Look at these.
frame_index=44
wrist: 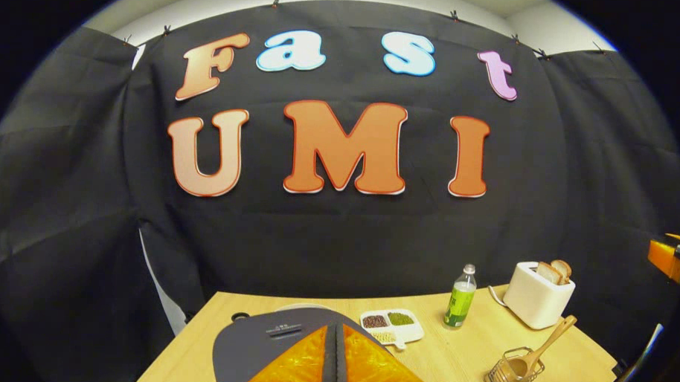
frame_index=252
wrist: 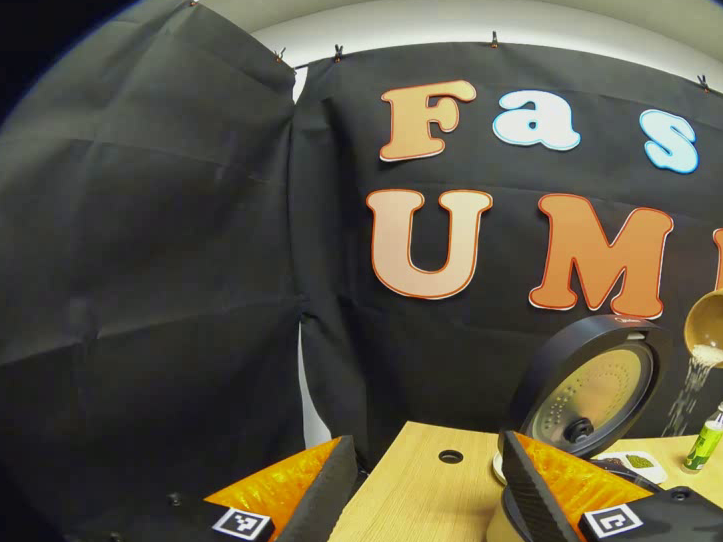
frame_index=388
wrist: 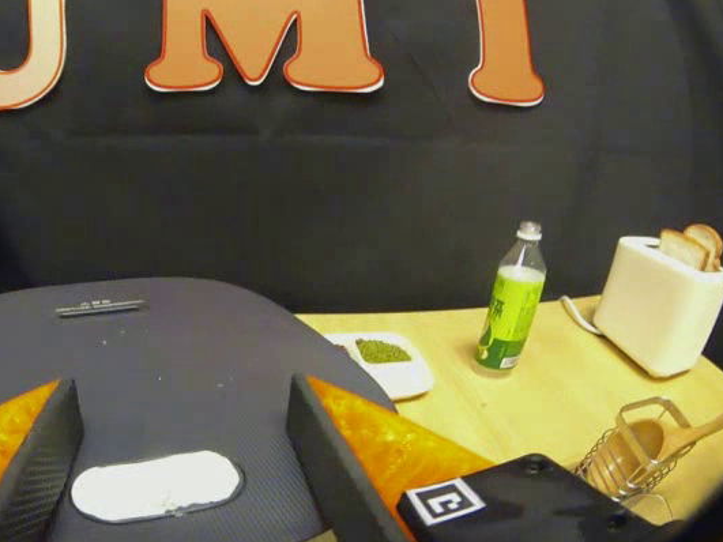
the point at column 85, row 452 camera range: 0.12m.
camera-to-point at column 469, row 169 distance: 0.71m.
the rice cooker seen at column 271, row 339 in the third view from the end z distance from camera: 0.25m.
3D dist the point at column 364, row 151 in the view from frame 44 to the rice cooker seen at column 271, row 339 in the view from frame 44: 0.59m.
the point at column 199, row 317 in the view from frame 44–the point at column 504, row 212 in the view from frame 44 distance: 1.12m.
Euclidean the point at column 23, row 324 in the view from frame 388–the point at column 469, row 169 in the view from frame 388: 0.68m.
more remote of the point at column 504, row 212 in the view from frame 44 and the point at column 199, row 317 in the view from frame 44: The point at column 504, row 212 in the view from frame 44.
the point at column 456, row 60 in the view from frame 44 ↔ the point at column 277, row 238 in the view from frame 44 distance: 0.98m.
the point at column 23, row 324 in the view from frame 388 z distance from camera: 0.18m.
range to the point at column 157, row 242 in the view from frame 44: 0.78m.
